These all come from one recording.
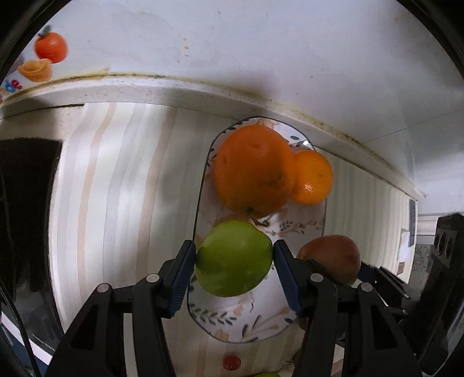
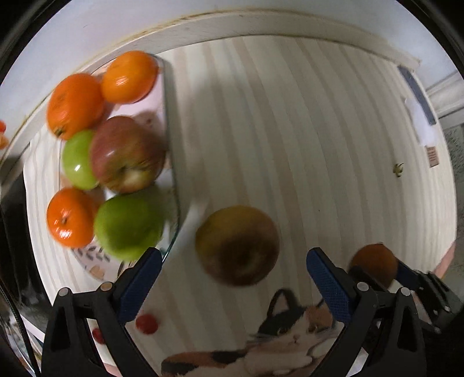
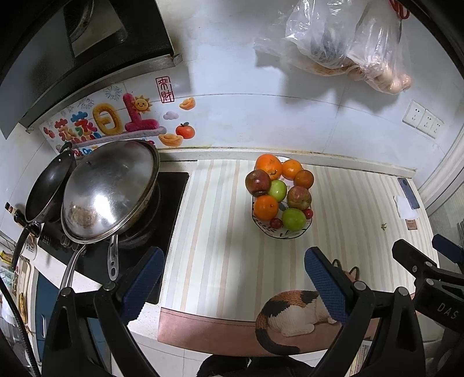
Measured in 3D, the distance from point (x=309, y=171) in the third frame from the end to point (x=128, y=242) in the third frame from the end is 22 cm.
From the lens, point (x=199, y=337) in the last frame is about 30 cm away.
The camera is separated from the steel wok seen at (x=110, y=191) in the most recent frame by 31 cm.
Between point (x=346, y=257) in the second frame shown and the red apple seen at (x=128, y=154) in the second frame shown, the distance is 25 cm.
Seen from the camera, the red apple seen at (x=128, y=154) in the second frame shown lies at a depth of 11 cm.
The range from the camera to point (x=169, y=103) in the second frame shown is 17 cm.
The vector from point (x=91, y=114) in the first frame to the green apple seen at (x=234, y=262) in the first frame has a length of 25 cm.
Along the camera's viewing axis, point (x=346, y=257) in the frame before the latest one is 18 cm out.
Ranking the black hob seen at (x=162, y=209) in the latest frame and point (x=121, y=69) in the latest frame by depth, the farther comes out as the black hob seen at (x=162, y=209) in the latest frame.
